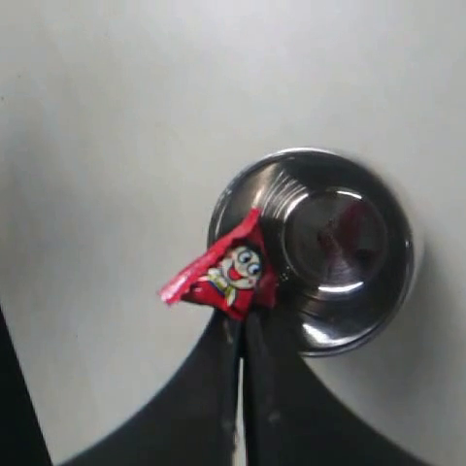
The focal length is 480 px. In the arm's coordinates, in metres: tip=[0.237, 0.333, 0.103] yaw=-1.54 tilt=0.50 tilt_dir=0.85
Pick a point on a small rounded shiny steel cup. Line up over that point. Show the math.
Small rounded shiny steel cup: pixel (344, 251)
Where the gripper would land: (318, 284)
Error right in the picture ≈ 0.009 m
Error up in the picture ≈ 0.014 m
Picture right, in the arm's axes = (cos(yaw), sin(yaw)) = (cos(-1.54), sin(-1.54)) = (0.031, -1.000)
Picture up, in the arm's axes = (-sin(yaw), cos(yaw)) = (1.000, 0.031)
Move = error right × picture right + error up × picture up = 0.009 × (0.031, -1.000) + 0.014 × (1.000, 0.031) = (0.014, -0.009) m
New position = tip + move = (0.237, 0.333) + (0.014, -0.009) = (0.251, 0.324) m
Length of the move = √(0.014² + (-0.009)²) = 0.017 m
Lined up before moving (within 0.02 m)? 0.017 < 0.02, so yes
